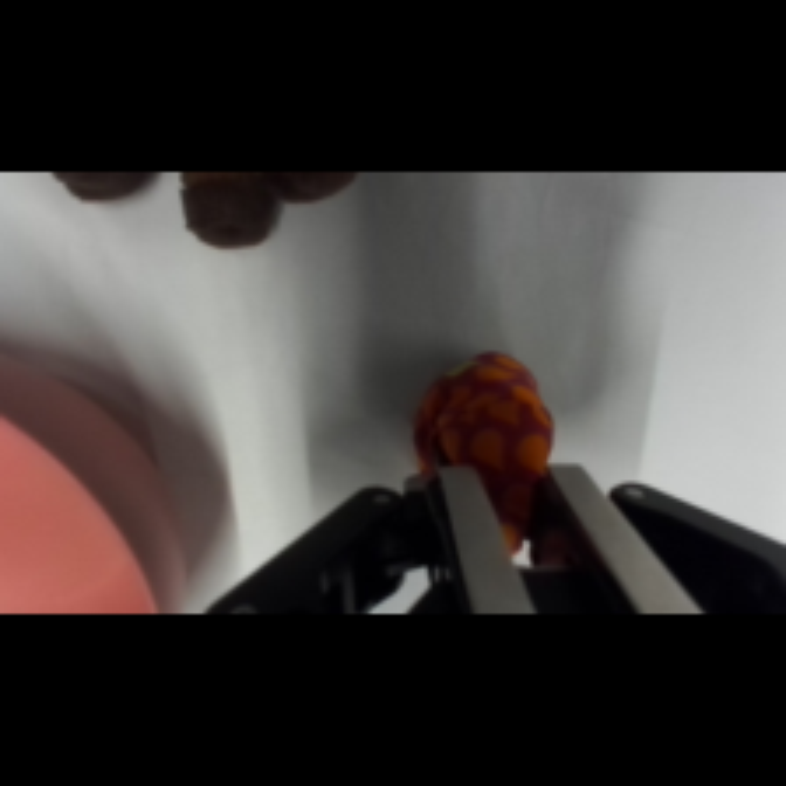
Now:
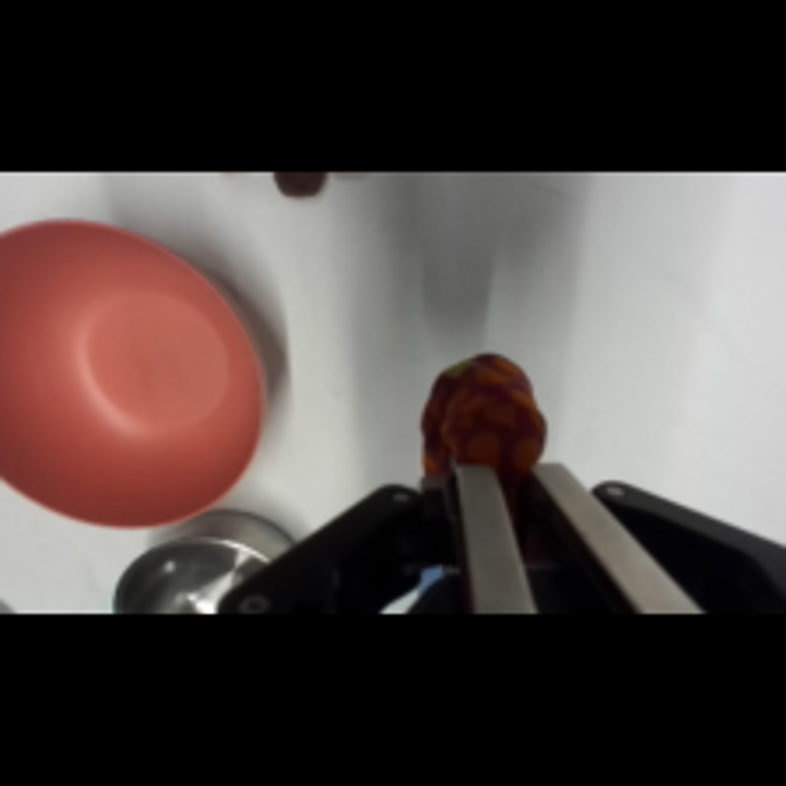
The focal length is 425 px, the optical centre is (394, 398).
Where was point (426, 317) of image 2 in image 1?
hidden
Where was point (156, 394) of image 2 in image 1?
[13, 565]
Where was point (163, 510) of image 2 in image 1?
out of view
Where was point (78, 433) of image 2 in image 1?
out of view
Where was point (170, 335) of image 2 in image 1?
[27, 474]
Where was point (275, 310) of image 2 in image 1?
[205, 430]
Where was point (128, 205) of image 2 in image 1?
out of view
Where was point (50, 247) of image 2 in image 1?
out of view
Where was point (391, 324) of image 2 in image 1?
[402, 446]
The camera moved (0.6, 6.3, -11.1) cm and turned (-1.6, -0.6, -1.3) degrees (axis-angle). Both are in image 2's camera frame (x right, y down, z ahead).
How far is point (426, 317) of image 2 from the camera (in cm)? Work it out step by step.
Same point in image 1: hidden, so can't triangulate
Depth by eye ~ 27.6 cm
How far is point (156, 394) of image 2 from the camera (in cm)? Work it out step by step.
Same point in image 1: (13, 565)
Lens distortion: small
With the camera's turn undone = (13, 565) rotated by (1.6, 0.6, 1.3) degrees = (21, 542)
Disparity in y = 542 - 394 = 148 px
Pixels from centre = 542 - 398 = 144 px
Depth = (focal length * move down - pixels from centre * move ahead) / disparity = (425 * 6.3 - 144 * (-11.1)) / 148 = (2677.5 - (-1598.4)) / 148 = 4275.9 / 148 = 28.9 cm
